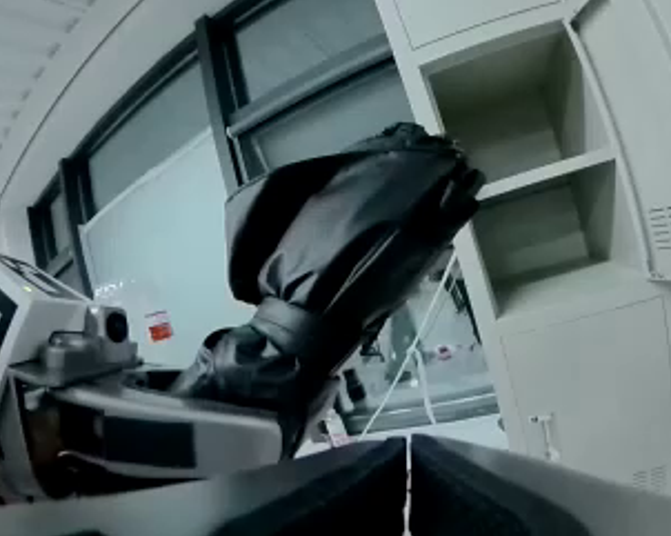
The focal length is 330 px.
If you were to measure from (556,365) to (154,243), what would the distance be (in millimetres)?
2131

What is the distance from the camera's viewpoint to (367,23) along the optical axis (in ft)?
4.43

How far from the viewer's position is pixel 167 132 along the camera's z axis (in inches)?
76.45

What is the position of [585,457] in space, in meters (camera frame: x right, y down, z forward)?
(0.410, 0.329, 0.423)

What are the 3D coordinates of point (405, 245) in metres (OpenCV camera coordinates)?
(0.033, -0.011, 0.155)

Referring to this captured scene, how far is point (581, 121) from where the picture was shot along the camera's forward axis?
50.8 centimetres

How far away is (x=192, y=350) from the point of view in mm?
1928

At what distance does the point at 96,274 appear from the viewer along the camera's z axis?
92.81 inches

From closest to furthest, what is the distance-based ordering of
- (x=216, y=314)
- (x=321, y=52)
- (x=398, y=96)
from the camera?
(x=398, y=96), (x=321, y=52), (x=216, y=314)

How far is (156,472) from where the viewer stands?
0.13m

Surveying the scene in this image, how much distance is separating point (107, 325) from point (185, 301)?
6.143 feet

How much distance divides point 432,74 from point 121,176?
2.41 metres

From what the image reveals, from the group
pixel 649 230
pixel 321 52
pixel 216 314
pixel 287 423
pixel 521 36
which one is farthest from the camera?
pixel 216 314

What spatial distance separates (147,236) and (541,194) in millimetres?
2100

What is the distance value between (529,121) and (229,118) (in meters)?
1.35

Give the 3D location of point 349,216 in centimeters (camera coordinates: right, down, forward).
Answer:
(0.6, -2.4, 16.0)

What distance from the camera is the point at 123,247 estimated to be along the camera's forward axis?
2.15 meters

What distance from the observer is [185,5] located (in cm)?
152.5

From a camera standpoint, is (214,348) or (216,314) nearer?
(214,348)

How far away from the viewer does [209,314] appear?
182.2cm

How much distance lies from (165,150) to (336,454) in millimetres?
2271

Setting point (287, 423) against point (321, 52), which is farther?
point (321, 52)

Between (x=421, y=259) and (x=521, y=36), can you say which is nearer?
(x=421, y=259)
